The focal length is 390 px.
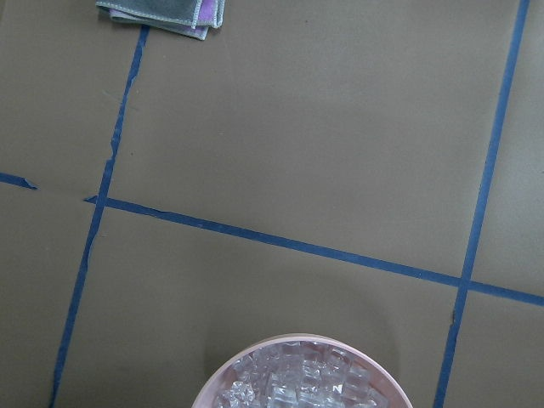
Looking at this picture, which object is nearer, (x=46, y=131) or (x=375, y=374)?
(x=375, y=374)

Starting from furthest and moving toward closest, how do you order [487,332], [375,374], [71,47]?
[71,47]
[487,332]
[375,374]

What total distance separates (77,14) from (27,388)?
0.42 metres

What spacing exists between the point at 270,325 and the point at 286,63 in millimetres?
287

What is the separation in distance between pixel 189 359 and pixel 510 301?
1.138 feet

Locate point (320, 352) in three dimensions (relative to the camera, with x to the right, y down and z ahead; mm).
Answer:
(45, 144, 378)

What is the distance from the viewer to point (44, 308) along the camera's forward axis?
1.414 feet

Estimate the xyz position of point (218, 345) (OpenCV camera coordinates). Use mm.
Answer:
(-59, 154, 423)

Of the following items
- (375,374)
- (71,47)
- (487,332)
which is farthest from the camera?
(71,47)

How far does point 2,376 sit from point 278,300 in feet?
1.03

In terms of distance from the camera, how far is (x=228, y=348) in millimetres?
422

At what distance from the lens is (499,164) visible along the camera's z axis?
42.2cm

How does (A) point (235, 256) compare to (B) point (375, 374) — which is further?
(A) point (235, 256)

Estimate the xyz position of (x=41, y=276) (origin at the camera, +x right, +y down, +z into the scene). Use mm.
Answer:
(-256, 82, 432)

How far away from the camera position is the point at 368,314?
1.376 feet

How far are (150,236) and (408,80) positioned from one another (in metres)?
0.33

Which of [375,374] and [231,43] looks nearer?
[375,374]

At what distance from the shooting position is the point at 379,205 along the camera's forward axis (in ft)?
1.39

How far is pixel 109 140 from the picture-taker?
1.432 ft

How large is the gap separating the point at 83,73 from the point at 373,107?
325 mm

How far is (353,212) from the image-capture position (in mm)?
425

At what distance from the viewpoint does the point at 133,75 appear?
43.8 cm

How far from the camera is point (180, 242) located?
1.408ft
